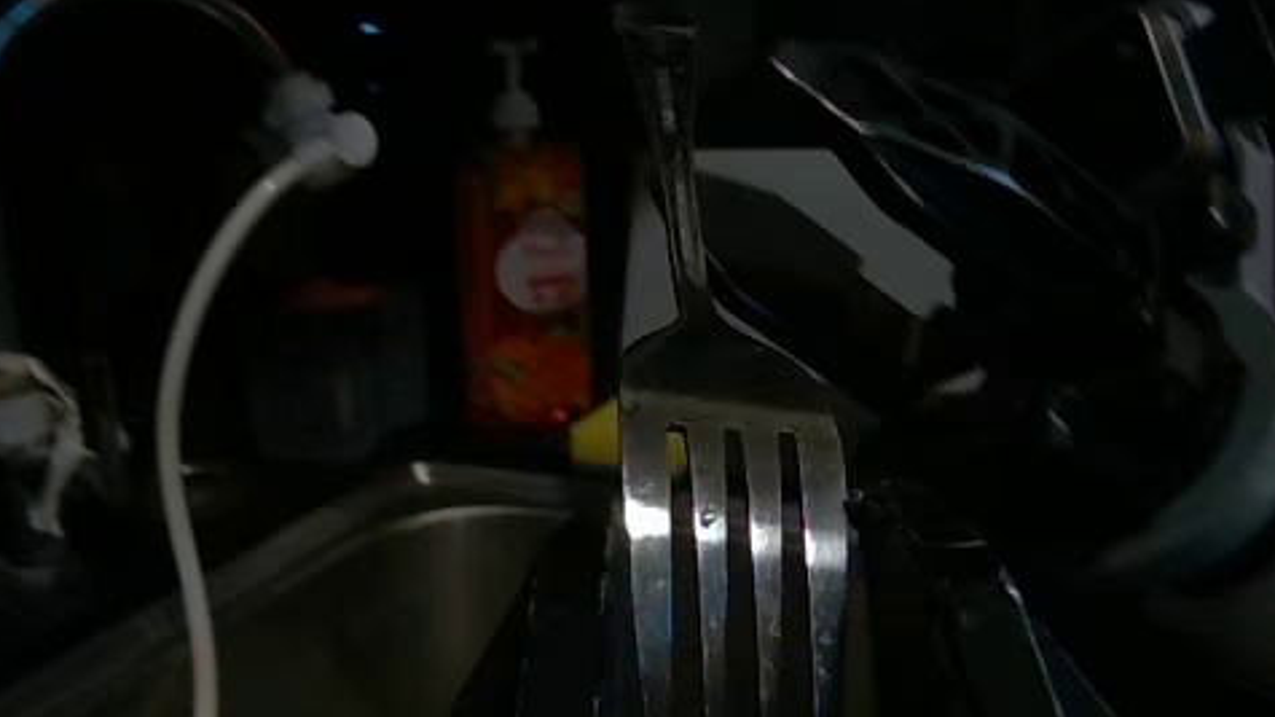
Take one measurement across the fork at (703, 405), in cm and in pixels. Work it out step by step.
Real span ≈ 2.1 cm
Edge pixels: (622, 409), (828, 401)
Span in the image = √((828 − 622)² + (409 − 401)²) = 206 px
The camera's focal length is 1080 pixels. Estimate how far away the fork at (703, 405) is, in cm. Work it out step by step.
Depth = focal length × real span ÷ span in the image = 1080 × 2.1 ÷ 206 = 11.0 cm
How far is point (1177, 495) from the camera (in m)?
0.193
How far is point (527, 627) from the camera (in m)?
0.084
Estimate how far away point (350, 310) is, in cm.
72.1
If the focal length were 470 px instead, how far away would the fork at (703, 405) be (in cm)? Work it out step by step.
Depth = focal length × real span ÷ span in the image = 470 × 2.1 ÷ 206 = 4.8 cm
